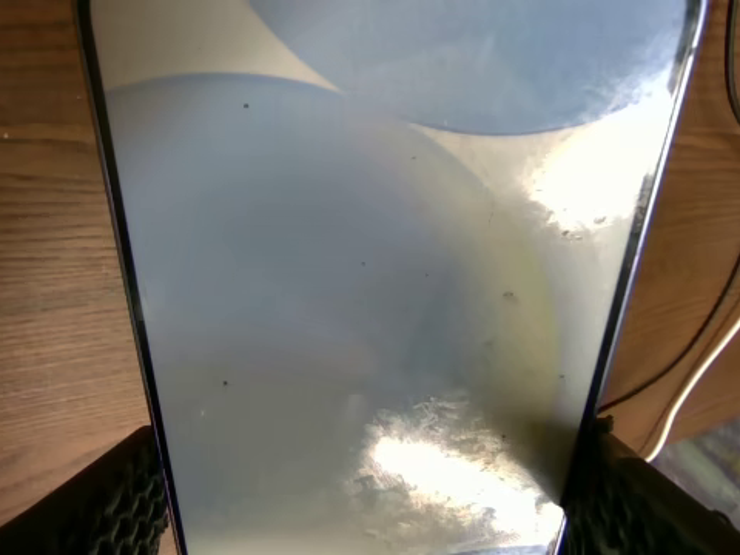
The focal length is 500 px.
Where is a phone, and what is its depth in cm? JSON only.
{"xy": [384, 159], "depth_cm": 6.8}
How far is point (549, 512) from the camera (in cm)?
9.5
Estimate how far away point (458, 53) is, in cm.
6.2
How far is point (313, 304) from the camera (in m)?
0.077
